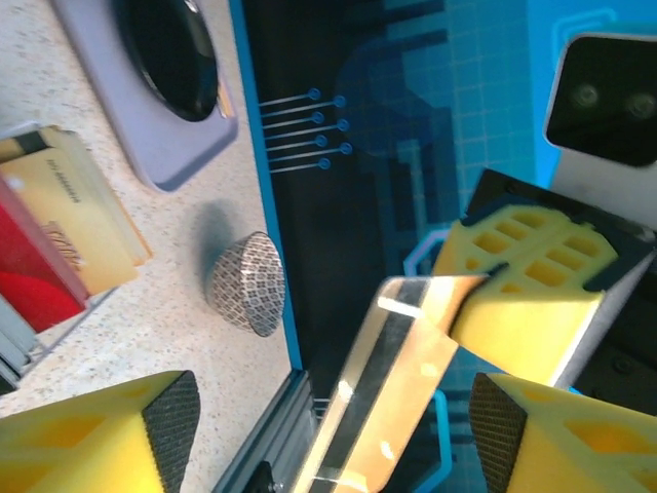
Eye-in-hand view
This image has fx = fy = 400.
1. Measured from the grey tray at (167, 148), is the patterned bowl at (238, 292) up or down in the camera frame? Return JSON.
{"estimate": "down"}
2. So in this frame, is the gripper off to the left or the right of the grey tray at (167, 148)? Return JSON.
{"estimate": "right"}
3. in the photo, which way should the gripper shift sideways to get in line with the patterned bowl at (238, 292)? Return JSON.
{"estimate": "left"}
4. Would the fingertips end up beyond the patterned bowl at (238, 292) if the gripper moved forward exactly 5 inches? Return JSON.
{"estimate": false}
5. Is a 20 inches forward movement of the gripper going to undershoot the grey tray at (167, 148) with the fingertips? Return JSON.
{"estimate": false}
